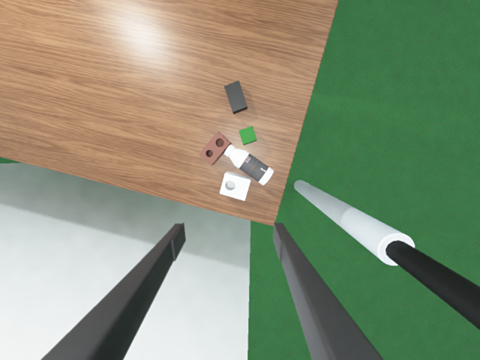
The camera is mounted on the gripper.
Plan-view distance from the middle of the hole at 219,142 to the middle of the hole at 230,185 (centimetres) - 11 centimetres
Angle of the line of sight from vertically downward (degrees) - 10 degrees
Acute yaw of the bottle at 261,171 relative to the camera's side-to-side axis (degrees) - 35 degrees
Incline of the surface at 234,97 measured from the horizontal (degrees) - 0 degrees
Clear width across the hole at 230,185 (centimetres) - 3 centimetres
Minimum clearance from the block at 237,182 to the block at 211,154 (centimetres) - 4 centimetres
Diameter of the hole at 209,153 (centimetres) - 2 centimetres
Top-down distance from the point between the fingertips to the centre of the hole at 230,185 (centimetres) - 4 centimetres
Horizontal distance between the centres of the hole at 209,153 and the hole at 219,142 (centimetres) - 4 centimetres
